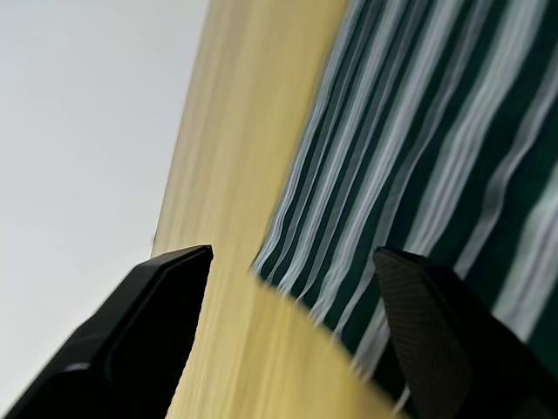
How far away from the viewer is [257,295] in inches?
8.19

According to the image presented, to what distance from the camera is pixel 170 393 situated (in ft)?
0.228

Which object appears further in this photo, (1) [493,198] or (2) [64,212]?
(2) [64,212]

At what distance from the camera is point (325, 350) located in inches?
5.50

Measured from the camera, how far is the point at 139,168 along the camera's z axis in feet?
1.944

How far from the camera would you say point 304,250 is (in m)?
0.170

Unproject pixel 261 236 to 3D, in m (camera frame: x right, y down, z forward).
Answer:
(-0.017, 0.008, 0.219)

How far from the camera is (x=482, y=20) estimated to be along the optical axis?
0.103 metres

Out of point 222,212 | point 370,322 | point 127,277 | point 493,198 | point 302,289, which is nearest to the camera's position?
point 127,277

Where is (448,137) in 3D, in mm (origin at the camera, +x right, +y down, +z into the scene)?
(67, -36, 107)

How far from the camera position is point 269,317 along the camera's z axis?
0.188 meters

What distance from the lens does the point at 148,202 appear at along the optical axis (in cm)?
61.4

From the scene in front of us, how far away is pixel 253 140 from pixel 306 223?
0.443 ft

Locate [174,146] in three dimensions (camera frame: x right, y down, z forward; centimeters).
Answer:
(-25.5, -19.1, 62.4)

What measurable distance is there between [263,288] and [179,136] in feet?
1.719

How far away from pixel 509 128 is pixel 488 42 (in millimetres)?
39

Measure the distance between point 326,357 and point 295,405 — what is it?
1.51 inches

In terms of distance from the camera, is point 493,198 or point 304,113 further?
point 304,113

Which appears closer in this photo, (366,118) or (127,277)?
(127,277)

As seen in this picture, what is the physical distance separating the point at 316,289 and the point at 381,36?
14.8 cm

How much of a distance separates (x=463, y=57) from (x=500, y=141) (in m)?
0.043

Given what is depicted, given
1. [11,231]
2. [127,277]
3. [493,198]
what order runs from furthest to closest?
[11,231]
[493,198]
[127,277]

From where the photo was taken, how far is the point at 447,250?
0.330 ft
